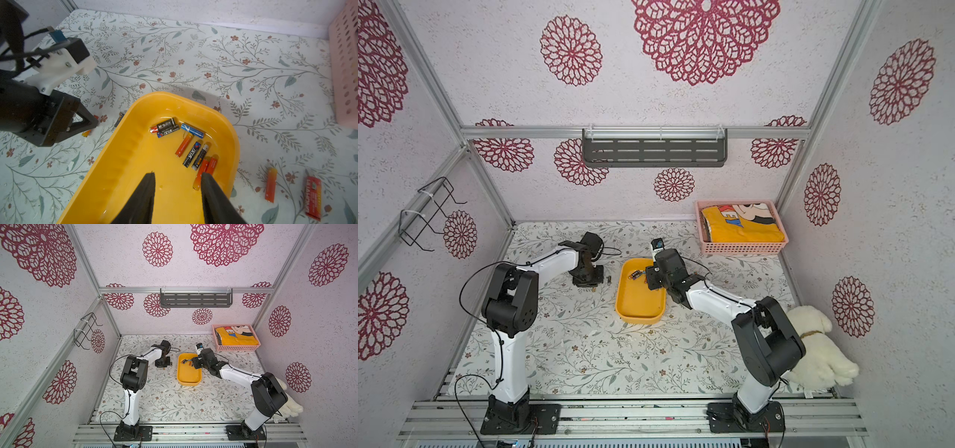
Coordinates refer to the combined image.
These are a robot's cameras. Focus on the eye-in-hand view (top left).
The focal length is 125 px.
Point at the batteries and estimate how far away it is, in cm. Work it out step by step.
Position in the image: (185, 144)
Edge pixels: (177, 156), (190, 134)
Size in the image = √((190 − 177)² + (156 − 134)²) = 26 px
Real size ≈ 4.4 cm
Distance = focal length × real size / size in the image = 125 × 4.4 / 26 = 21.2 cm
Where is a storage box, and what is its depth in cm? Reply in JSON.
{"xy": [119, 164], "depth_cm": 20.7}
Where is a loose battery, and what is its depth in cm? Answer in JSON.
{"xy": [270, 185], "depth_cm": 18.1}
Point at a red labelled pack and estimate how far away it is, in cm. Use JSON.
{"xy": [313, 197], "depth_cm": 16.7}
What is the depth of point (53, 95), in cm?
16.5
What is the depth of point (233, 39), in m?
0.320
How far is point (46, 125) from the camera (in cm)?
16.1
